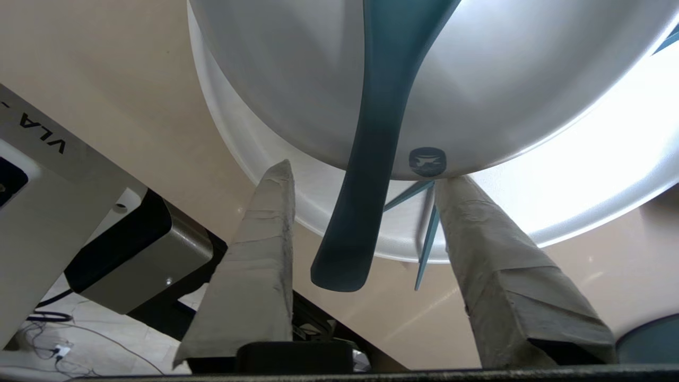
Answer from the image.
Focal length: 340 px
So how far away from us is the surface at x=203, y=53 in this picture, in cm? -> 14.3 cm.
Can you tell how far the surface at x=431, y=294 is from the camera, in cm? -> 27.1 cm.
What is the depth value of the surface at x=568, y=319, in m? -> 0.076 m.
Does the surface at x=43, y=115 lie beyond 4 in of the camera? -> Yes.
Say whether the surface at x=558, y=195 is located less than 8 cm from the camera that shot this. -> No.
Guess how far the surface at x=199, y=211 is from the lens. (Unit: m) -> 0.218 m.
